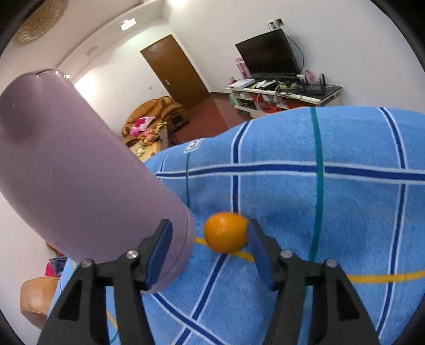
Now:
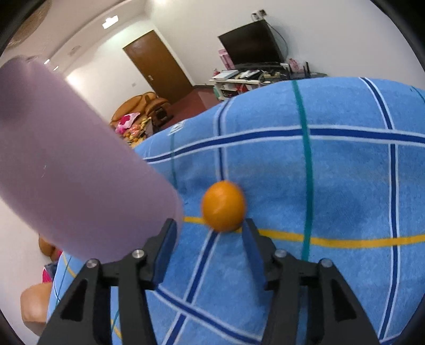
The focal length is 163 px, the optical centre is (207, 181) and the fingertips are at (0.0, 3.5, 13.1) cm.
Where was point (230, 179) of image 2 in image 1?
[242, 207]
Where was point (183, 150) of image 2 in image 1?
[198, 172]
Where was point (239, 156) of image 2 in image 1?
[253, 187]
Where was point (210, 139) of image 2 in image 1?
[225, 165]
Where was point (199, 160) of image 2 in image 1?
[213, 184]
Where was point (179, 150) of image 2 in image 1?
[194, 170]
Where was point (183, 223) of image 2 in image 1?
[195, 243]
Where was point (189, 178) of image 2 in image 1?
[202, 200]
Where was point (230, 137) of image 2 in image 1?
[246, 166]
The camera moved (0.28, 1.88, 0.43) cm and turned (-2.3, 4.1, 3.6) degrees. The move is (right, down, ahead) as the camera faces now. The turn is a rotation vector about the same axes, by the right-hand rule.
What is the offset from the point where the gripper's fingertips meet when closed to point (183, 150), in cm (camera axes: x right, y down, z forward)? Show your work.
In image 1: (198, 172)
Lens distortion: small
Without the rotation = (198, 172) rotated by (2.3, -4.1, -3.6) degrees = (185, 166)
Parallax in y = 166 - 150 = 16 px
Pixels from centre = 166 - 181 = -15 px
Depth = (focal length * move down - pixels from centre * move ahead) / parallax = (163 * 1.88 - (-15) * 0.43) / 16 = (306.44 - (-6.45)) / 16 = 312.89 / 16 = 19.6 cm
Right of the camera ≈ -3.0 cm
Down from the camera ≈ -3.8 cm
From the fingertips = (right, down, depth) - fingertips = (-3.0, -3.8, 19.6) - (0.0, 3.5, 13.1) = (-3.0, -7.3, 6.5) cm
Is that point where the fingertips would close? no
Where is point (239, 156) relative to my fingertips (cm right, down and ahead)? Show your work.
In image 1: (253, 187)
Lens distortion: small
Without the rotation = (253, 187) rotated by (2.3, -4.1, -3.6) degrees = (241, 178)
Parallax in y = 178 - 156 = 22 px
Pixels from centre = 178 - 181 = -3 px
Depth = (focal length * move down - pixels from centre * move ahead) / parallax = (163 * 1.88 - (-3) * 0.43) / 22 = (306.44 - (-1.29)) / 22 = 307.73 / 22 = 14.0 cm
Right of the camera = (x - centre x) * depth / focal length = (239 - 207) * 14.0 / 163 = 2.7 cm
Down from the camera = (y - centre y) * depth / focal length = (156 - 181) * 14.0 / 163 = -2.1 cm
From the fingertips = (right, down, depth) - fingertips = (2.7, -2.1, 14.0) - (0.0, 3.5, 13.1) = (2.7, -5.6, 0.9) cm
Is that point where the fingertips would close? no
